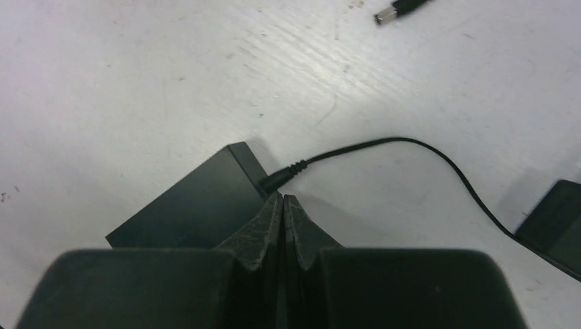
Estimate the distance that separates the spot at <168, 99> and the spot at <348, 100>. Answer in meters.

approximately 0.108 meters

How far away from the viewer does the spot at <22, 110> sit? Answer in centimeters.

approximately 20.8 centimeters

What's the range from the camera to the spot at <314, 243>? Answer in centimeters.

approximately 8.4 centimeters

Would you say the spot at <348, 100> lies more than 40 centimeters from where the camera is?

no

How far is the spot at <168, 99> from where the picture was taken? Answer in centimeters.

approximately 18.2 centimeters

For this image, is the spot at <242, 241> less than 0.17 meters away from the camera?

yes

